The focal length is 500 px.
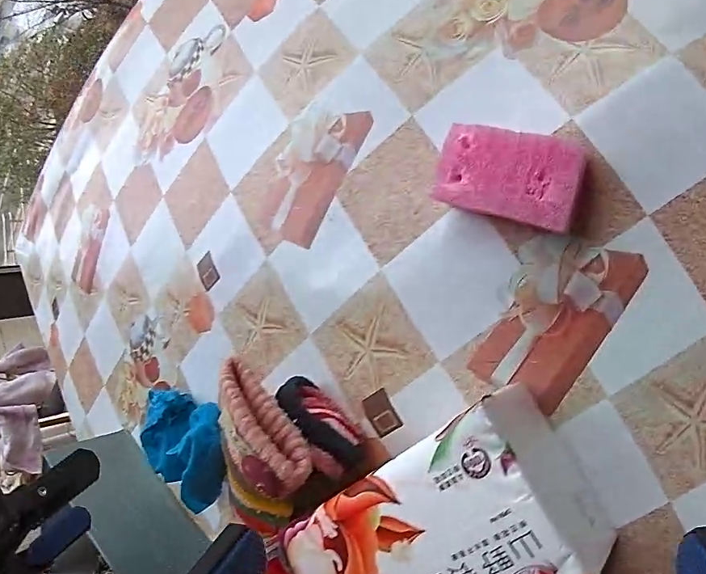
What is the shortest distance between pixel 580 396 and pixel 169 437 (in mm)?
305

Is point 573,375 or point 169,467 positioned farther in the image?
point 169,467

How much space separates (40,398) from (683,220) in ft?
3.75

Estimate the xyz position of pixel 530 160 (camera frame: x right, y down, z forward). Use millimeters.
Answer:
(79, -61, 217)

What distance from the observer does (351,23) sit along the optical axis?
0.30 meters

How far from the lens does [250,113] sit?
0.35 metres

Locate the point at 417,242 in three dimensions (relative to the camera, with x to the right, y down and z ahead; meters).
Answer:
(0.035, -0.024, 0.272)

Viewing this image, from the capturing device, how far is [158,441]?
0.37 meters

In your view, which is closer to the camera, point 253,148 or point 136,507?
point 253,148

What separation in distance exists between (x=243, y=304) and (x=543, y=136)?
0.23m

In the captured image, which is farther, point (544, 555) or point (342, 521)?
point (342, 521)

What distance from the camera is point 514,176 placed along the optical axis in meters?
0.22

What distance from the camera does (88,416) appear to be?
0.50 metres

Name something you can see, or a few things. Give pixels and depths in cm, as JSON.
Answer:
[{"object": "blue cloth", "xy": [186, 440], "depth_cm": 31.0}, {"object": "pink sponge", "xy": [513, 173], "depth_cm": 22.1}, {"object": "floral tissue pack", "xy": [456, 553], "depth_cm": 18.6}]

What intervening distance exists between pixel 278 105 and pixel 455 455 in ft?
0.86

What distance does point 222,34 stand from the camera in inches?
14.81

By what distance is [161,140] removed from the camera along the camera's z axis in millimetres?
414

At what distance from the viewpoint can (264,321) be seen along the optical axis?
0.34 metres
